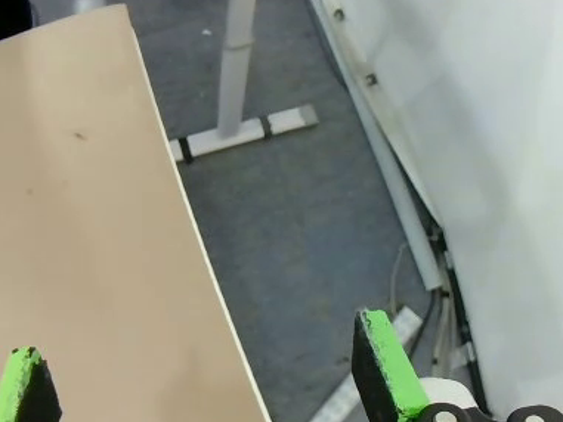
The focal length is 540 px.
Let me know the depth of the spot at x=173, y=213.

45.6 cm.

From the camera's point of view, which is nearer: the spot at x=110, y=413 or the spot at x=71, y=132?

The spot at x=110, y=413.

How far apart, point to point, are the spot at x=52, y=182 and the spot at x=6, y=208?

5.1 cm.

